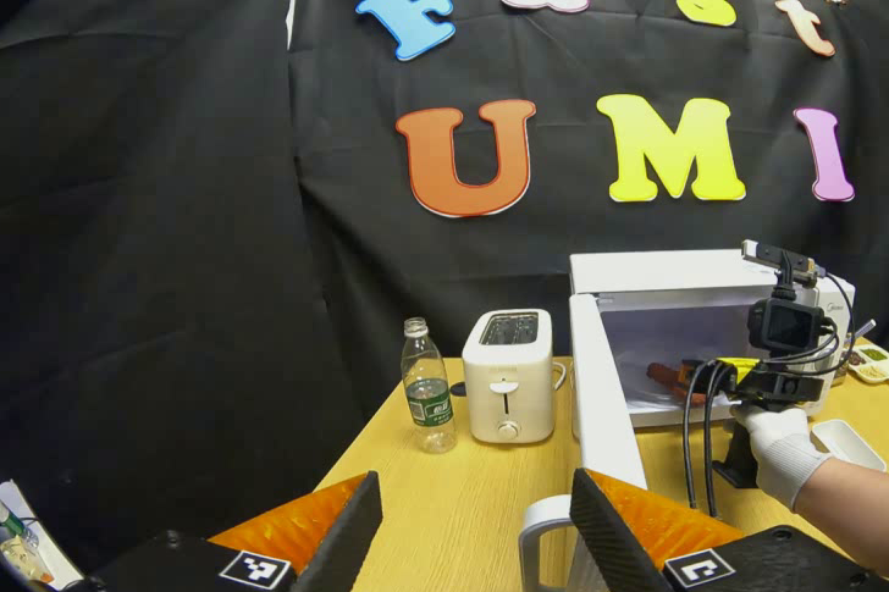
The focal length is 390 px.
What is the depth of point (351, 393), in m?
0.921
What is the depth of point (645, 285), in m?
0.444
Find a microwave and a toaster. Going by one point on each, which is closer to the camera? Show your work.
Microwave: at (672, 285), depth ≈ 43.6 cm
Toaster: at (508, 374), depth ≈ 48.9 cm
Compare the depths: 43.6 < 48.9
Answer: microwave
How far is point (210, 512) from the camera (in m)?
0.579
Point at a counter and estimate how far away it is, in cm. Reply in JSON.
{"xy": [440, 571], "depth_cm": 31.3}
